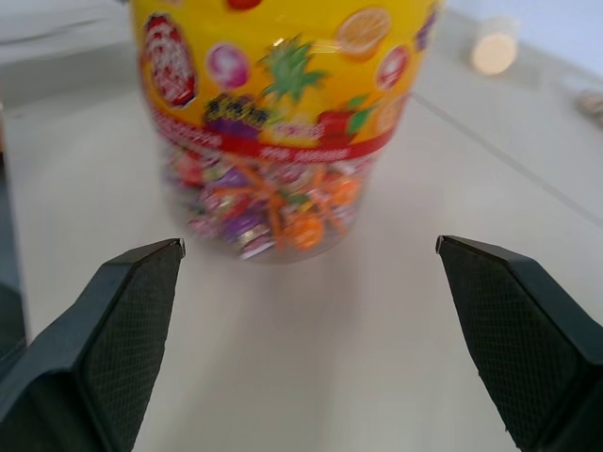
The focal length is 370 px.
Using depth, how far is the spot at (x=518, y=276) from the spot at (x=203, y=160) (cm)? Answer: ~13.0 cm
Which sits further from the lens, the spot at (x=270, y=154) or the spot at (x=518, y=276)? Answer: the spot at (x=270, y=154)
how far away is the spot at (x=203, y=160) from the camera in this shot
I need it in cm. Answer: ~16.3 cm
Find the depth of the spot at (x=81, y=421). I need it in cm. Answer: ~5.8 cm
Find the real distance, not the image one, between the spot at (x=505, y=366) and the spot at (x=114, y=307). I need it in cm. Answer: ~7.4 cm
